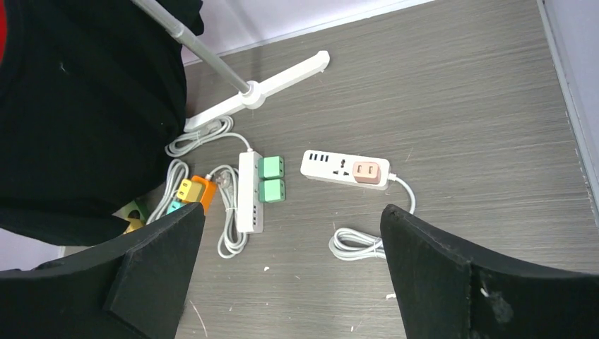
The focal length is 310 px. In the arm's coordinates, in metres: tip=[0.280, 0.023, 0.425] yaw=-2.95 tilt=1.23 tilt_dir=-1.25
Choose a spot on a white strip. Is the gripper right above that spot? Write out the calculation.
White strip: pixel (333, 168)
Spot straight below the gripper: (377, 257)
Gap right in the image ≈ -0.062 m
Gap up in the image ≈ 0.156 m
Image right, in the arm's axes = (cos(yaw), sin(yaw)) = (cos(-2.95), sin(-2.95)) = (-0.982, -0.190)
Image up, in the arm's axes = (-sin(yaw), cos(yaw)) = (0.190, -0.982)
Move = gap right · image right + gap up · image up = -0.062 · (-0.982, -0.190) + 0.156 · (0.190, -0.982) = (0.091, -0.141) m
Goal = tip + move = (0.280, 0.023) + (0.091, -0.141) = (0.371, -0.118) m
Distance to move = √(0.091² + (-0.141)²) = 0.168 m
Lined up (within 0.02 m)? 0.168 ≥ 0.02, so no
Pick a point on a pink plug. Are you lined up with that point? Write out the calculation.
Pink plug: pixel (369, 172)
Spot straight below the gripper: (377, 257)
Gap right in the image ≈ 0.006 m, ignoring height (the point only appears left of the landing spot because of the viewpoint)
Gap up in the image ≈ 0.126 m
Image right, in the arm's axes = (cos(yaw), sin(yaw)) = (cos(-2.95), sin(-2.95)) = (-0.982, -0.190)
Image up, in the arm's axes = (-sin(yaw), cos(yaw)) = (0.190, -0.982)
Move = gap right · image right + gap up · image up = 0.006 · (-0.982, -0.190) + 0.126 · (0.190, -0.982) = (0.018, -0.125) m
Goal = tip + move = (0.280, 0.023) + (0.018, -0.125) = (0.298, -0.102) m
Distance to move = √(0.018² + (-0.125)²) = 0.126 m
Lined up (within 0.02 m)? 0.126 ≥ 0.02, so no
